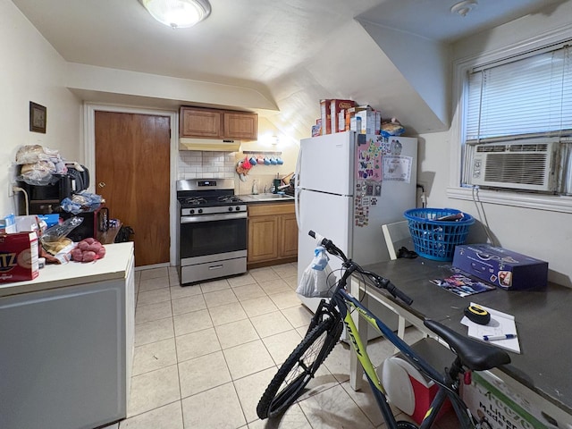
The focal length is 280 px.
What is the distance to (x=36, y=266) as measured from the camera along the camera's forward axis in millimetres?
1330

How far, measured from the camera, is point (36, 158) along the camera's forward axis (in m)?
1.79

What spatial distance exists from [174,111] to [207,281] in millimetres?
2196

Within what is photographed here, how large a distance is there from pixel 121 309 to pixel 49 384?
441 mm

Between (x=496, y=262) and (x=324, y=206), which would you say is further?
(x=324, y=206)

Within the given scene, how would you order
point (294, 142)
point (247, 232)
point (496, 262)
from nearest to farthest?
point (496, 262) → point (247, 232) → point (294, 142)

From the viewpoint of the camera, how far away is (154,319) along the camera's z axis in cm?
256

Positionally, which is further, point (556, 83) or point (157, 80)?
point (157, 80)

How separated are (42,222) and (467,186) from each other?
2790mm

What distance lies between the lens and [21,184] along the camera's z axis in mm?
1817

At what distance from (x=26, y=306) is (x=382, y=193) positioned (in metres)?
2.22

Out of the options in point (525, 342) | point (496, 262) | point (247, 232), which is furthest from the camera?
point (247, 232)

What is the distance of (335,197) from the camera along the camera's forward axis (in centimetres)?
219

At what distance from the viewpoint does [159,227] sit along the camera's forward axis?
3.77 metres

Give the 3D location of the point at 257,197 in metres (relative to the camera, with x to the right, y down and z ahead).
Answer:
(-0.40, -0.23, 4.00)

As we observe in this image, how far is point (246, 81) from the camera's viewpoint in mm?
3201

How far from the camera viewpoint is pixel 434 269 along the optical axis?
1.69 meters

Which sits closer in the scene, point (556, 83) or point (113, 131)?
point (556, 83)

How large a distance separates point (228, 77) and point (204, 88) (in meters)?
0.36

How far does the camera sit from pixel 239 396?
67.7 inches

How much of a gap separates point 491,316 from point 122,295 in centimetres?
171

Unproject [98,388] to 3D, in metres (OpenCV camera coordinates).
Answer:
(-0.96, 0.89, 1.45)

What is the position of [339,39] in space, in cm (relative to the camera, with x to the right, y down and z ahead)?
(39, -128, 207)
